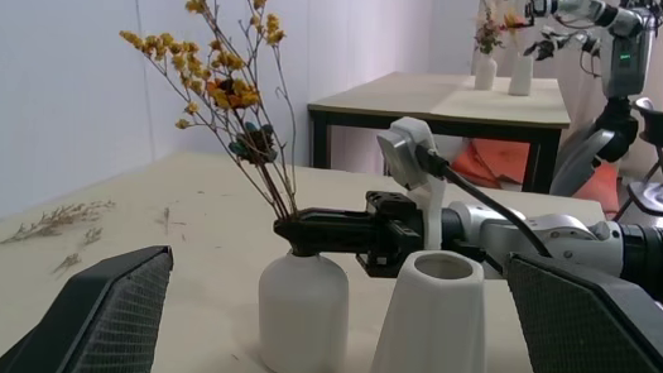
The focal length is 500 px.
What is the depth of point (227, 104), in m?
0.310
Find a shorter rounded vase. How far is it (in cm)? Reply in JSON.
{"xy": [303, 311], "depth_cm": 35.9}
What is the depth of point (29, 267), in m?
0.580
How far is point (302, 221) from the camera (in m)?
0.353
